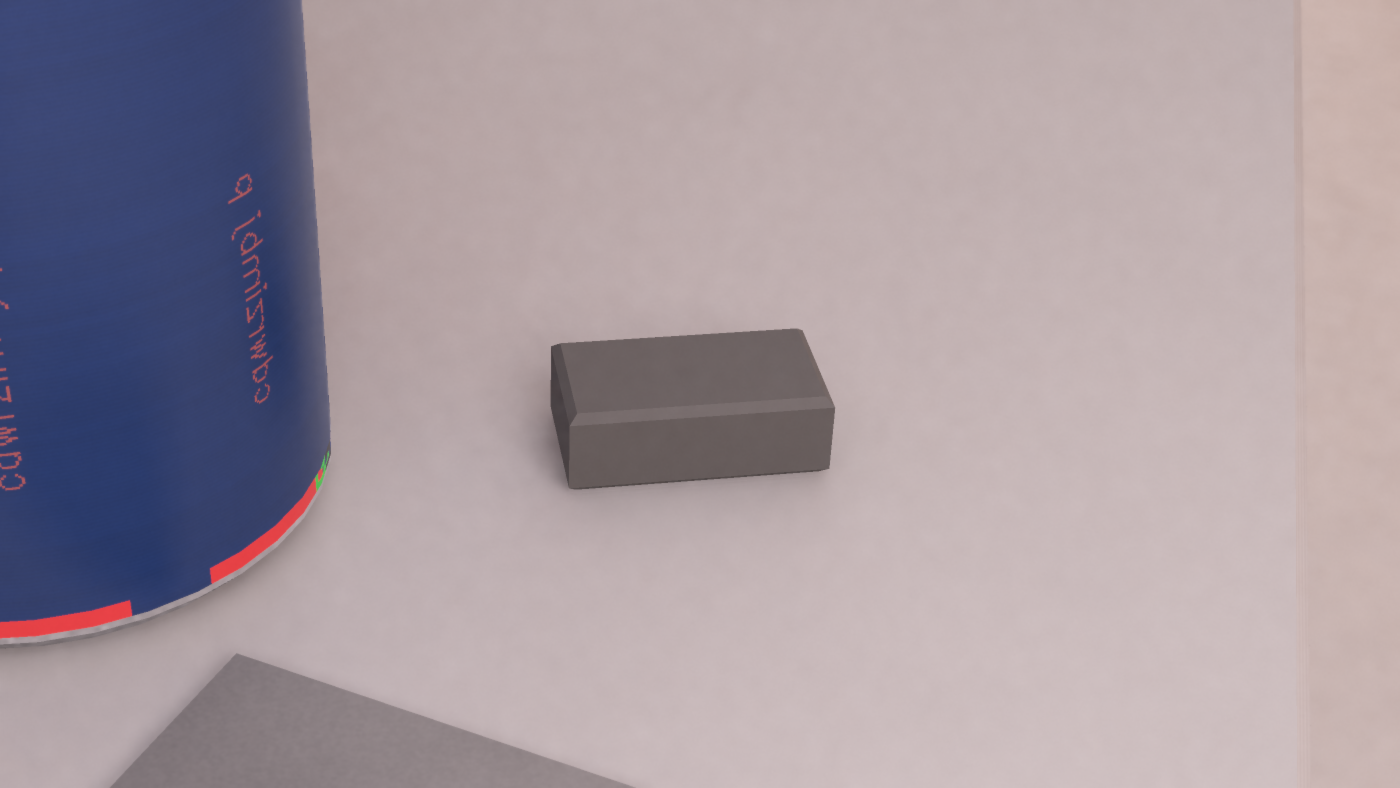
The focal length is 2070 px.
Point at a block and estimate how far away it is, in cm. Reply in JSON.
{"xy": [689, 408], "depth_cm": 27.4}
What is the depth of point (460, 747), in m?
0.234
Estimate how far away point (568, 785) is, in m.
0.229
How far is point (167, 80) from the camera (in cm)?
21.5
